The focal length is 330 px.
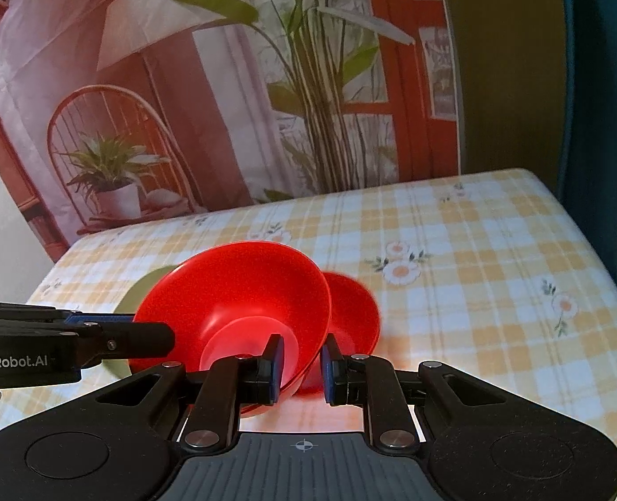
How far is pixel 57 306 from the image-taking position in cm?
45.6

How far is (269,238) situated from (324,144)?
0.200 meters

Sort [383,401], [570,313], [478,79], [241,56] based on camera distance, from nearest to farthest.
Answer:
[383,401] → [570,313] → [478,79] → [241,56]

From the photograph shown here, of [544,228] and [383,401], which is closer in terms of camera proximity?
[383,401]

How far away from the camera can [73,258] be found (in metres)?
0.588

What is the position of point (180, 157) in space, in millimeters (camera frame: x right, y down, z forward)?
(-248, -184, 600)

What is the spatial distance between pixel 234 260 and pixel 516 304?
0.255m

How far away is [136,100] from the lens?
1.713ft

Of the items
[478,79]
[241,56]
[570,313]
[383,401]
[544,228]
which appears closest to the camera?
[383,401]

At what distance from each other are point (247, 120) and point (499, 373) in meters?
0.516

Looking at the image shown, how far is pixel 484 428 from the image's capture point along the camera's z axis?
5.4 cm

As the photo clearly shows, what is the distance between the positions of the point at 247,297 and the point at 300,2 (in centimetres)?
43.7

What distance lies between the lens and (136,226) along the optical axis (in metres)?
0.617

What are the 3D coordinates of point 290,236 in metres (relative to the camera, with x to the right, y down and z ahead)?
(-0.024, -0.019, 0.445)

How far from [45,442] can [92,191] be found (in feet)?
2.706

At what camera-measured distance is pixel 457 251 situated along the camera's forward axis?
1.128 feet

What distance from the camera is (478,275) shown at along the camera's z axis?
1.012 ft

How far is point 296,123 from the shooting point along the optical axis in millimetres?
522

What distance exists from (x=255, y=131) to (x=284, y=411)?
45.6cm

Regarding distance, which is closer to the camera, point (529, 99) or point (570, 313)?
point (570, 313)

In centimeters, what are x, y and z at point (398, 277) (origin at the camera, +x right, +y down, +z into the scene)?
(9.4, 2.7, 33.7)

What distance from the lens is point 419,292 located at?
12.35 inches

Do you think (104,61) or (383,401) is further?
(104,61)
